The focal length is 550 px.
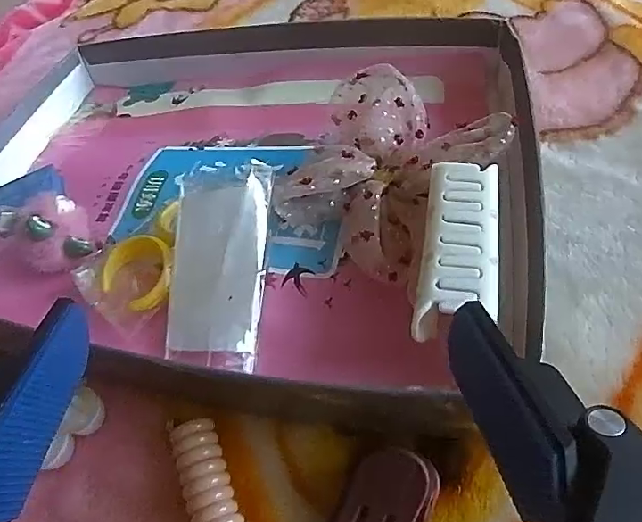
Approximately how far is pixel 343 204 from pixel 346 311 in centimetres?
4.8

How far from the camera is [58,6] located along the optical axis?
1.724ft

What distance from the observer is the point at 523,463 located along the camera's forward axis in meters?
0.083

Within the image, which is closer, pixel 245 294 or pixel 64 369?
pixel 64 369

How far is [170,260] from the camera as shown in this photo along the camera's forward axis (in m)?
0.233

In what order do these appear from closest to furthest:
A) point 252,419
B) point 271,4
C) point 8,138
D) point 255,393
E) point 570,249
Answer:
1. point 255,393
2. point 252,419
3. point 570,249
4. point 8,138
5. point 271,4

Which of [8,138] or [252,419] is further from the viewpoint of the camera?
[8,138]

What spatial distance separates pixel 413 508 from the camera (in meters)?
0.161

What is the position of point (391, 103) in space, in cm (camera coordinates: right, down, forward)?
(3.3, -7.2, 24.4)

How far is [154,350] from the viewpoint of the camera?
0.223 m

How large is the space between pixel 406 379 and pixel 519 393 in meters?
0.113

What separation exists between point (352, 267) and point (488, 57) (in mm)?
159

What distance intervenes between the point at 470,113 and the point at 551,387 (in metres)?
0.230

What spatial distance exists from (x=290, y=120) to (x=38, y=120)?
17.6 cm

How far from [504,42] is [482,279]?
0.562 feet

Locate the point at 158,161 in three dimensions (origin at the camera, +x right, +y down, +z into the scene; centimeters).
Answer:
(-9.4, -5.7, 30.3)

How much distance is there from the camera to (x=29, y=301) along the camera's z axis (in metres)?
0.251

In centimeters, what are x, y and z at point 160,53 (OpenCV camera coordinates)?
(-11.1, -14.2, 34.8)

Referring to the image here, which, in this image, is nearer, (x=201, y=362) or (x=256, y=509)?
(x=256, y=509)

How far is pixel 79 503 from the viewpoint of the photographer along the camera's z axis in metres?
0.189

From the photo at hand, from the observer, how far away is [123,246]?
0.240 metres

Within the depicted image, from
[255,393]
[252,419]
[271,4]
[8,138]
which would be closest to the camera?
[255,393]

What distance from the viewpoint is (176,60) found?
34.9 cm
